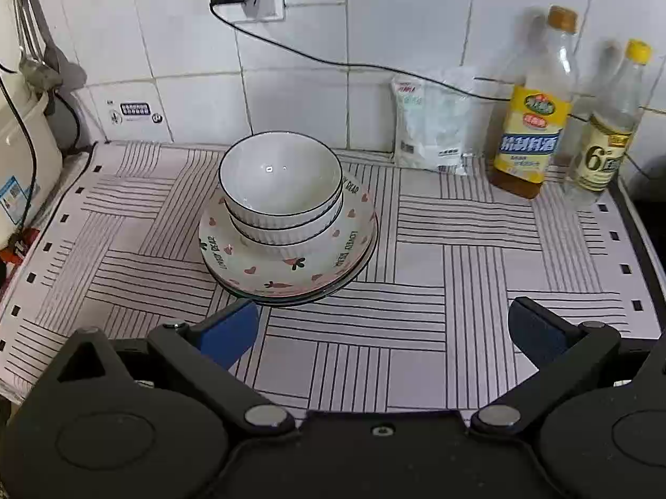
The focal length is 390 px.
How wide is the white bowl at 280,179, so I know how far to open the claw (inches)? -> 4.6 inches, roughly.
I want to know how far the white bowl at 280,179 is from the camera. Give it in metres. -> It's about 0.390 metres away.
